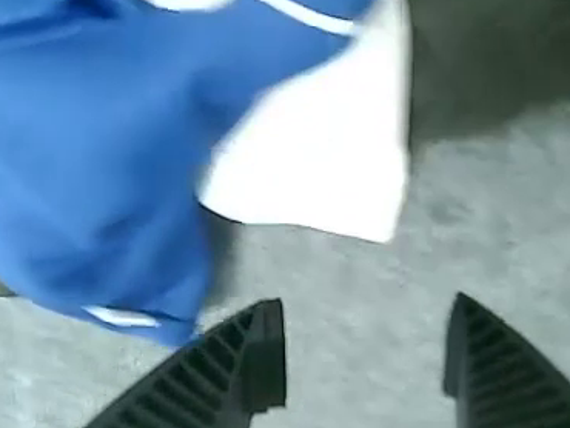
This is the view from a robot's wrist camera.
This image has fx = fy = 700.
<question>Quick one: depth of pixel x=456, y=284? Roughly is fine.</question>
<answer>21 cm</answer>
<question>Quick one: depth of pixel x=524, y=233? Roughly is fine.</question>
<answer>21 cm</answer>
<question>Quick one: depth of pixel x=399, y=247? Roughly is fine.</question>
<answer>21 cm</answer>
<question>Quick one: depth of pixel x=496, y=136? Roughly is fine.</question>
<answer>20 cm</answer>
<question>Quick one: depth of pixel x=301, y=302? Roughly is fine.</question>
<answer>22 cm</answer>
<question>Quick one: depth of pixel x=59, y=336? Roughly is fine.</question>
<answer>24 cm</answer>
